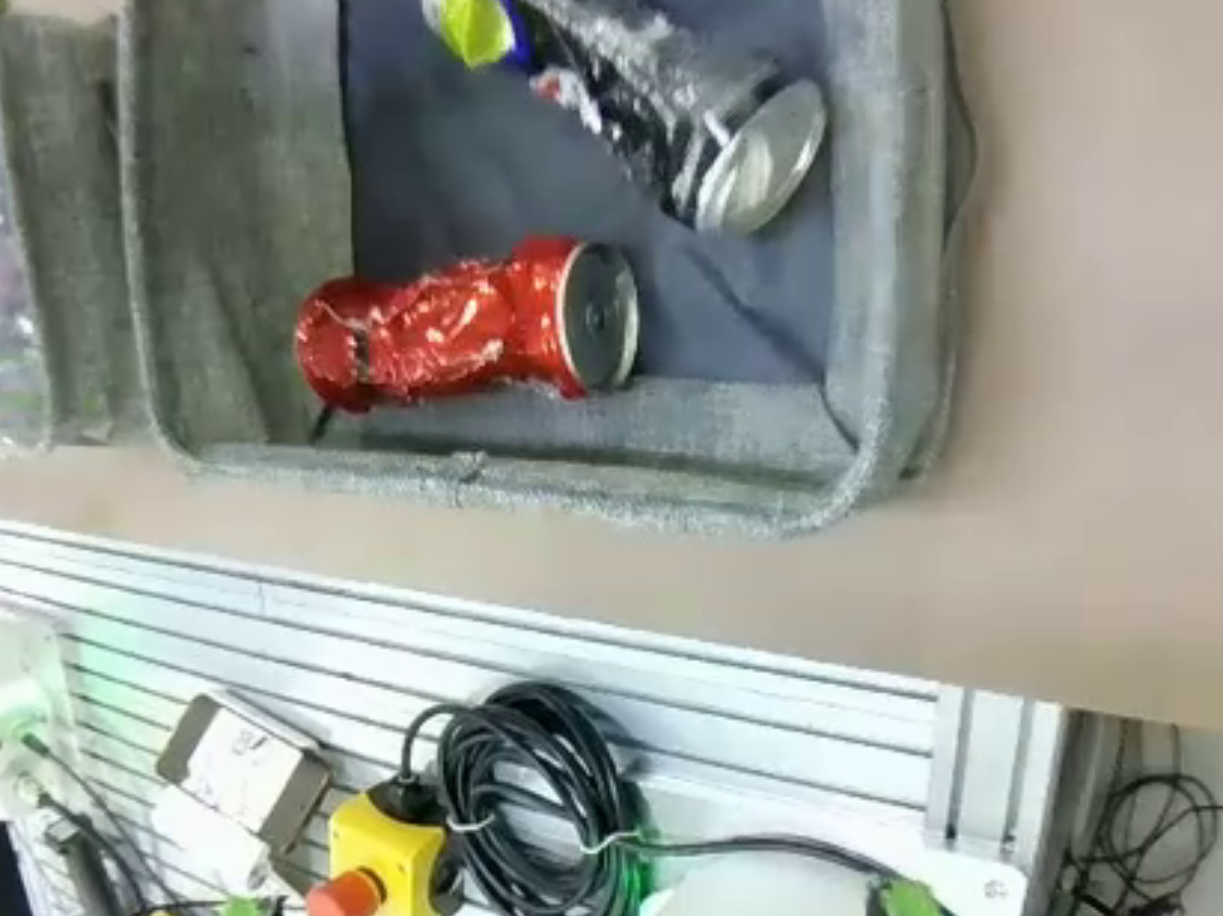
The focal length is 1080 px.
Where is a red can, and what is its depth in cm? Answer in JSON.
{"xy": [543, 316], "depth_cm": 33.8}
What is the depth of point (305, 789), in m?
0.75
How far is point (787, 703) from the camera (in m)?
0.54
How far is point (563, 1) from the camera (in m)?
0.29
